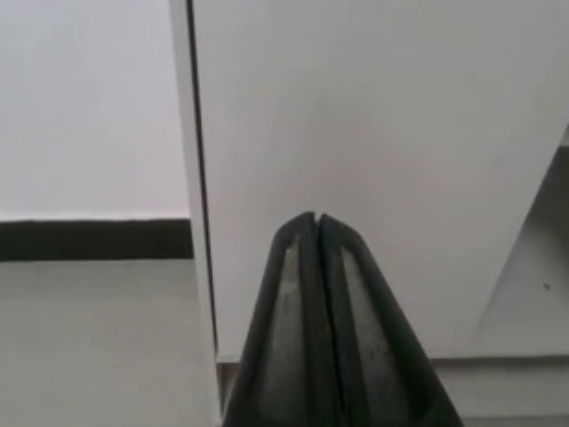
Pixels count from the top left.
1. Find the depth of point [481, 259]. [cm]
52.2 centimeters
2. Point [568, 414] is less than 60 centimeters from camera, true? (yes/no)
no
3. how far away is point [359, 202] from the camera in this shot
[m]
0.468 meters
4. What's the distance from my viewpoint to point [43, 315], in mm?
807 millimeters
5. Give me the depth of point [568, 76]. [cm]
40.7 centimeters
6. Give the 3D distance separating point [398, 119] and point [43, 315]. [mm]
600 millimeters
